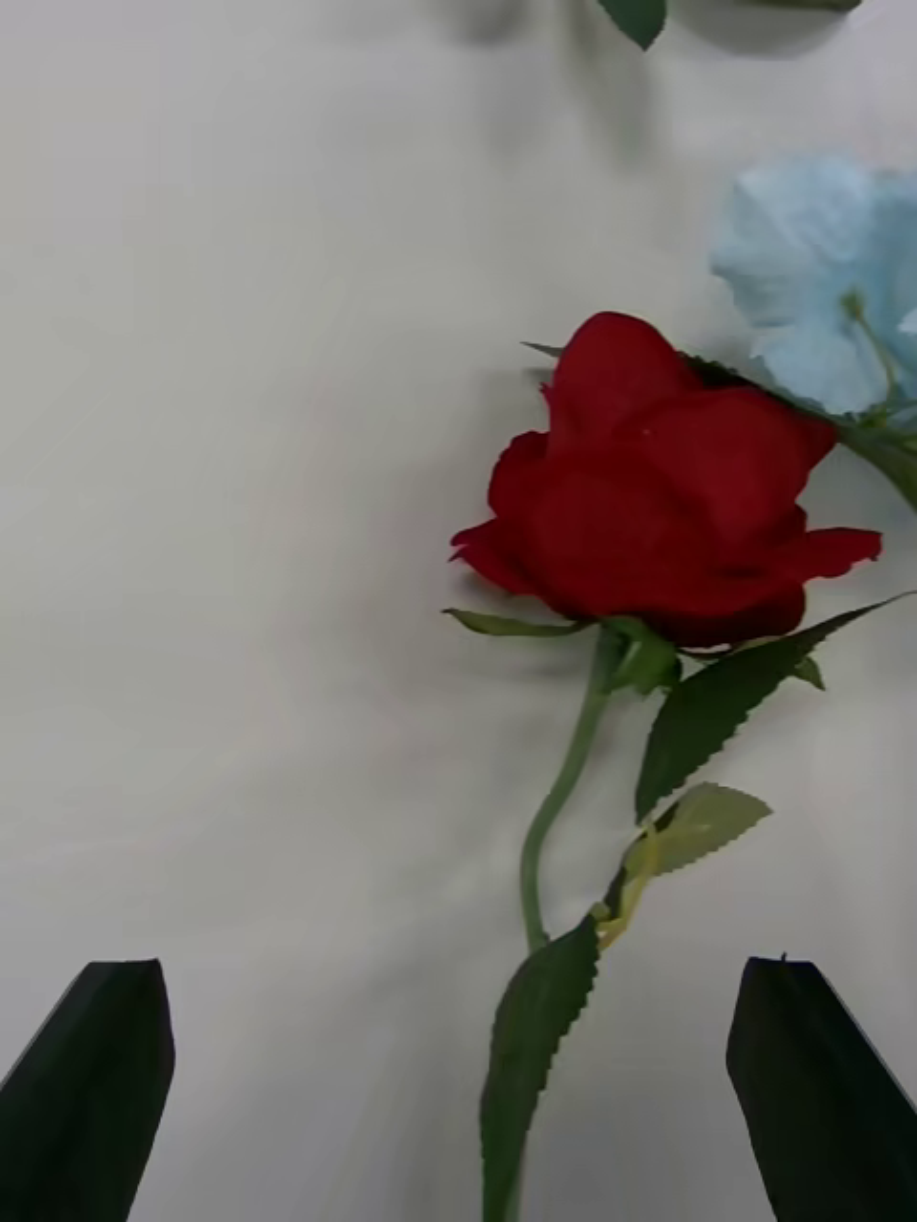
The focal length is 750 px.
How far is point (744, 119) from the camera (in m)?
0.238
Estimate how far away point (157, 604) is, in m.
0.188
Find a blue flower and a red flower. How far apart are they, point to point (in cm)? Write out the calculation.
Blue flower: at (822, 270), depth ≈ 16.6 cm
Red flower: at (650, 495), depth ≈ 15.3 cm
Offset across the image ≈ 6.8 cm
Depth offset = 16.6 − 15.3 = 1.3 cm
Total distance = √(offset across the image² + depth offset²) = √(6.8² + 1.3²) = 6.9 cm
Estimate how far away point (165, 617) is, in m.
0.189
